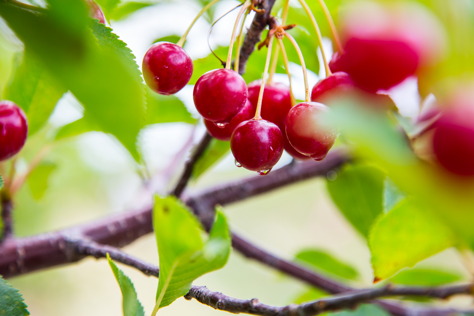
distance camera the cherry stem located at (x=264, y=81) 159mm.
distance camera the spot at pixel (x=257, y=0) 158mm.
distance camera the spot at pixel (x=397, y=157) 89mm.
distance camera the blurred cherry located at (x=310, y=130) 137mm.
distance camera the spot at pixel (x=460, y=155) 113mm.
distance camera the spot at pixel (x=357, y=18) 140mm.
